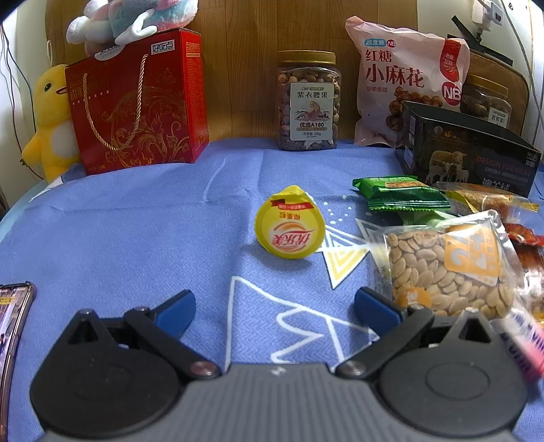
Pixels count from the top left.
Query: What depth does the camera see the spot at (419, 102) at?
Result: 32.3cm
Query: Would you say the spot at (278, 91) or the spot at (250, 355) is farther from the camera?
Result: the spot at (278, 91)
Query: Please give distance of the spot at (135, 137) from the spot at (194, 180).
Result: 14.1cm
Query: What's the front-to-back distance from the spot at (361, 427) to the spot at (107, 151), relative to the camera?
Result: 27.7cm
Query: How far off is the spot at (135, 137) from whoever took this picture?
Result: 30.8cm
Query: Along the viewing direction, how far away is the spot at (194, 180)?
Result: 27.6cm
